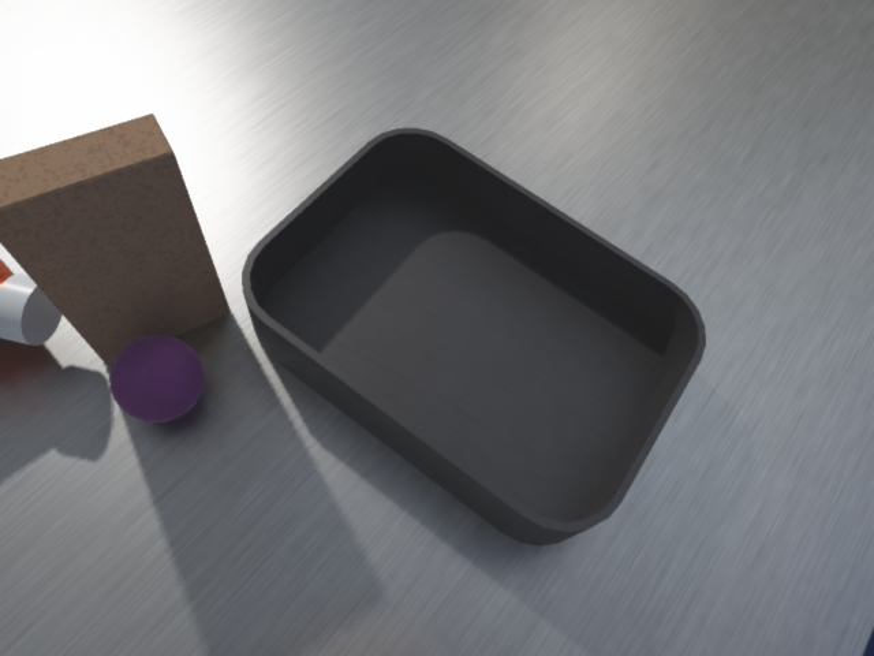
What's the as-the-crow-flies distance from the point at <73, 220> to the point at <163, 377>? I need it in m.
0.078

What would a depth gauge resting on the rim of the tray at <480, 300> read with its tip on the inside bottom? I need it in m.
0.039

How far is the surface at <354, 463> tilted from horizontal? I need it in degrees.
0

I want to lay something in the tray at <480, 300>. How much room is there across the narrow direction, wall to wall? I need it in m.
0.138

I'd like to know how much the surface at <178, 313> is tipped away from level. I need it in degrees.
90

